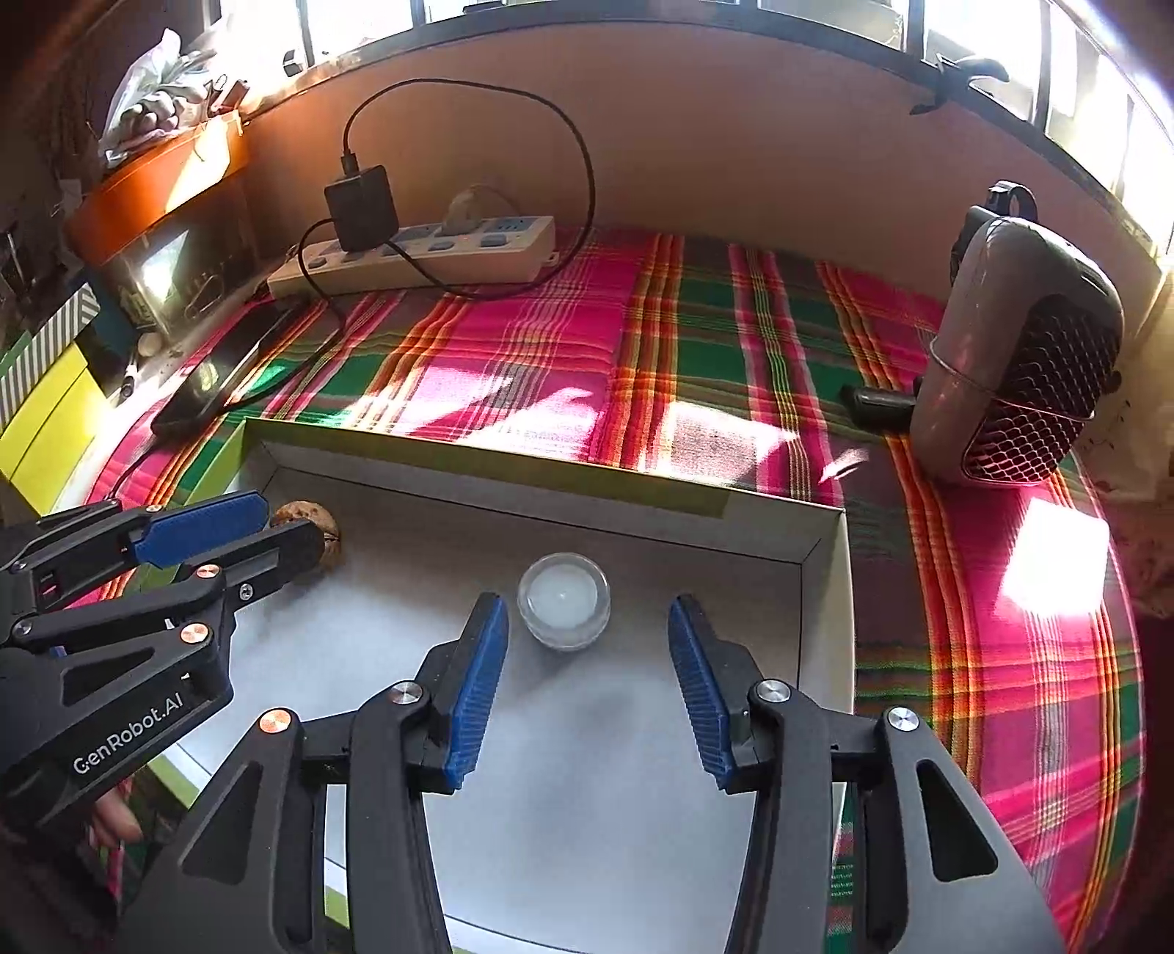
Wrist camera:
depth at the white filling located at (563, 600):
5.0 in
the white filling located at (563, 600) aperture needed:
0.8 in
